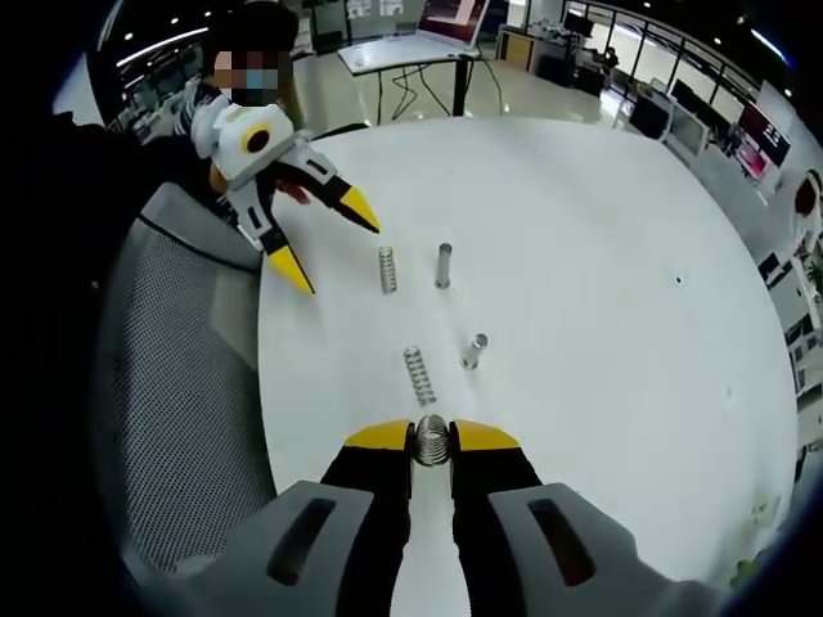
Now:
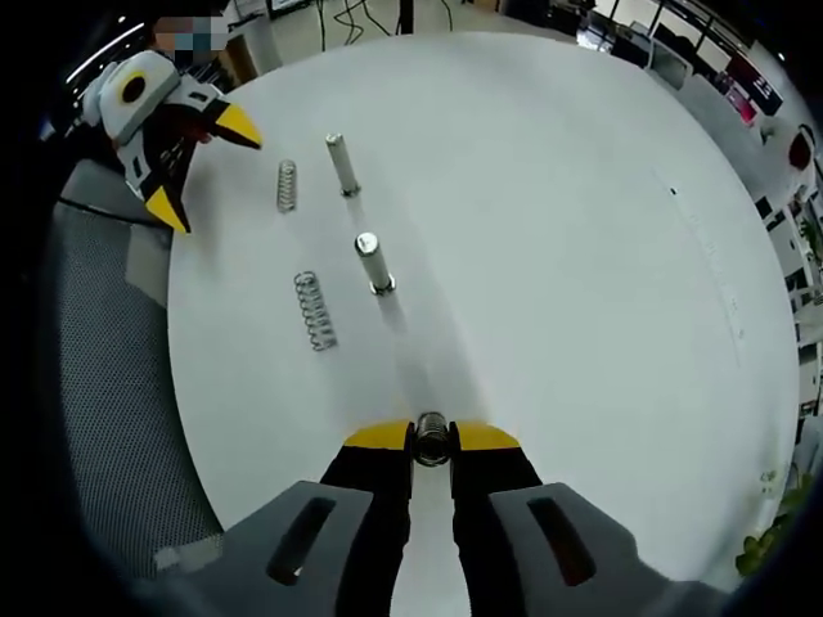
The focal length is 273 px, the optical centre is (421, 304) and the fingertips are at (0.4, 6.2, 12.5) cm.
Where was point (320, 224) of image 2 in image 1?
[420, 308]
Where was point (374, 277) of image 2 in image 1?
[467, 355]
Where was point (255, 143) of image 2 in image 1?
[374, 227]
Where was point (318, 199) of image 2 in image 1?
[415, 286]
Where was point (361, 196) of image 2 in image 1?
[450, 288]
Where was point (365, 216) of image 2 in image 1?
[455, 307]
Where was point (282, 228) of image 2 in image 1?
[385, 305]
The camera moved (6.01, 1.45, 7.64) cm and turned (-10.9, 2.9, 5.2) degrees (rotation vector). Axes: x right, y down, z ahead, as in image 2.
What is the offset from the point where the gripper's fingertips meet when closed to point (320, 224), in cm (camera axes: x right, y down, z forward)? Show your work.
Match in image 1: (420, 308)
Lens distortion: too large to triangulate
Depth ≈ 19.4 cm
Right of the camera ≈ -7.8 cm
Down from the camera ≈ -6.2 cm
From the fingertips = (right, down, depth) - fingertips = (-7.8, -6.2, 19.4) - (0.4, 6.2, 12.5) = (-8.2, -12.4, 6.9) cm
Between the fingers? no
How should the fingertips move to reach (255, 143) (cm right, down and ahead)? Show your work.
Match in image 1: (374, 227)
Lens distortion: too large to triangulate
Depth ≈ 14.8 cm
Right of the camera ≈ -12.4 cm
Down from the camera ≈ -12.0 cm
From the fingertips = (right, down, depth) - fingertips = (-12.4, -12.0, 14.8) - (0.4, 6.2, 12.5) = (-12.8, -18.2, 2.3) cm
Between the fingers? no
